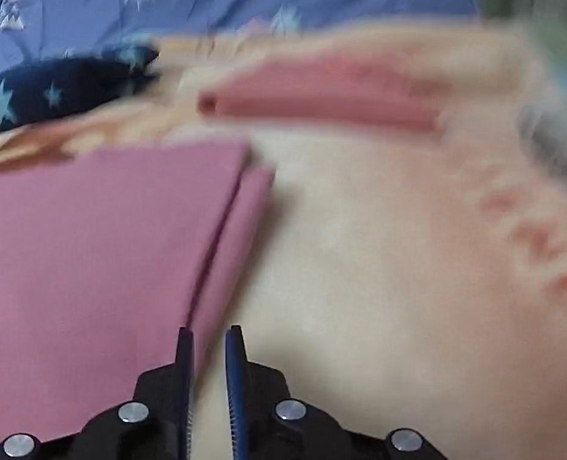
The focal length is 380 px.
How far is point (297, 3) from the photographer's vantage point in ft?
2.74

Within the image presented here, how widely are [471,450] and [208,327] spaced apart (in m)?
0.12

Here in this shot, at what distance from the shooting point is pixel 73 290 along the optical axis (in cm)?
16.2

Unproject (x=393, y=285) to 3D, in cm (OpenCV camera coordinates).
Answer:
(5.2, 2.5, 16.8)

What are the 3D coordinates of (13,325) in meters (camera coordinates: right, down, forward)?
(-0.131, 0.048, 0.144)

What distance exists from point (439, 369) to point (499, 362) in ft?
0.10

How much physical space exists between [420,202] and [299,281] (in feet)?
0.30

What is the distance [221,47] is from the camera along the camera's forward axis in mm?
570

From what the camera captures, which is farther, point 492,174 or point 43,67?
point 43,67

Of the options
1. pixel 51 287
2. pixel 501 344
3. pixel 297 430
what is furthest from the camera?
pixel 51 287

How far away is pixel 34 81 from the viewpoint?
35.6 cm

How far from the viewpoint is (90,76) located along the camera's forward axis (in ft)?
1.15

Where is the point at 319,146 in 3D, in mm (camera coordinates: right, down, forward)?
(26, -57, 254)

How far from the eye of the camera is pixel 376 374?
13.7cm

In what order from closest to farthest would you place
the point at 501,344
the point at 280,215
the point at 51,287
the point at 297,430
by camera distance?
1. the point at 297,430
2. the point at 501,344
3. the point at 51,287
4. the point at 280,215

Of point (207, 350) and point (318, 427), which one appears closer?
point (318, 427)

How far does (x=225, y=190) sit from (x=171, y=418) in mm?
145

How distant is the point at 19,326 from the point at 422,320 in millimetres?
189

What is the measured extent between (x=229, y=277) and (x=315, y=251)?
45 mm

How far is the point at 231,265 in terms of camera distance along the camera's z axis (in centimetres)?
17.2

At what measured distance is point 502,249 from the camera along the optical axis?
0.18 meters

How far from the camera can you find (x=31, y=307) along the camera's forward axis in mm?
153

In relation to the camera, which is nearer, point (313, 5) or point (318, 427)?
point (318, 427)
